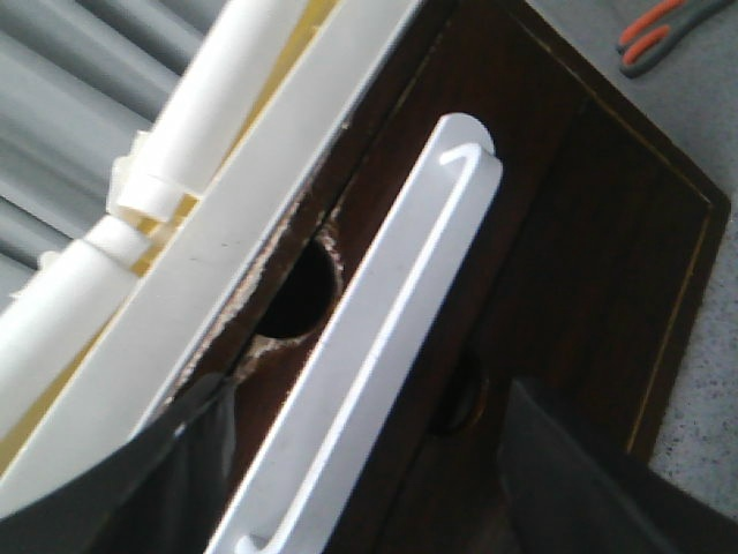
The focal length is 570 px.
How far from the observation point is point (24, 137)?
0.660m

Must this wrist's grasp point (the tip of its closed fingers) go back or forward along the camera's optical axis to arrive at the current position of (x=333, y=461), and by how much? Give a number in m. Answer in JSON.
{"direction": "forward", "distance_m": 0.055}

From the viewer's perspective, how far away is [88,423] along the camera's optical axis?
0.600ft

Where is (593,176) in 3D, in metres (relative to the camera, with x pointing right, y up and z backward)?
(0.104, 0.036, -0.267)

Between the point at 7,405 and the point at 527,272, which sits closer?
the point at 7,405

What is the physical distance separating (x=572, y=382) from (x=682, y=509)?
0.189 metres

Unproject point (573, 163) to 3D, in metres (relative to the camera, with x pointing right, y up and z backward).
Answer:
(0.094, 0.042, -0.263)

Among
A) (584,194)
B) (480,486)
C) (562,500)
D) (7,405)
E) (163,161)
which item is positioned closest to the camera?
(562,500)

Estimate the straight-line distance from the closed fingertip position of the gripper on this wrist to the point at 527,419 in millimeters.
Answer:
33

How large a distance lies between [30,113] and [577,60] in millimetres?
619

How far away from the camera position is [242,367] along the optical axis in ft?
0.648

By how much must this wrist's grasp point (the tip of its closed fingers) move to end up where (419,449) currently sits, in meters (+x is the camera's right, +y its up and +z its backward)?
(0.019, -0.042, -0.103)

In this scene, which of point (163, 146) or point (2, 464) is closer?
point (2, 464)

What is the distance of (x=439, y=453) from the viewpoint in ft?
0.733

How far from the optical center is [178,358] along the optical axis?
195 mm

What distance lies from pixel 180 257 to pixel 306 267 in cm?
4.4

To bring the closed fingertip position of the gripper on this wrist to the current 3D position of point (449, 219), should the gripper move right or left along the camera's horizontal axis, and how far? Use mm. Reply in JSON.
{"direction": "right", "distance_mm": 28}

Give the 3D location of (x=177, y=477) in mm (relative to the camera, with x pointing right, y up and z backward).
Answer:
(-28, -32, -83)

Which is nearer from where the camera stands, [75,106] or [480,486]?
[480,486]

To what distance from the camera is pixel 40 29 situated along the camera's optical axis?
673 mm

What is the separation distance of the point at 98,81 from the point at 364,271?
629mm

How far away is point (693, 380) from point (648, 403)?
2.6 cm

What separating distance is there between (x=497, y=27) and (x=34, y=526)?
0.833ft

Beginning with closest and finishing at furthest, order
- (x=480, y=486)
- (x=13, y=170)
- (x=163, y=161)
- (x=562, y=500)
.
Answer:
(x=562, y=500)
(x=163, y=161)
(x=480, y=486)
(x=13, y=170)

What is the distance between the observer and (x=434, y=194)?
21.8cm

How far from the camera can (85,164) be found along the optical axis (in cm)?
68.0

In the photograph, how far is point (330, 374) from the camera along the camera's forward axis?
0.197 meters
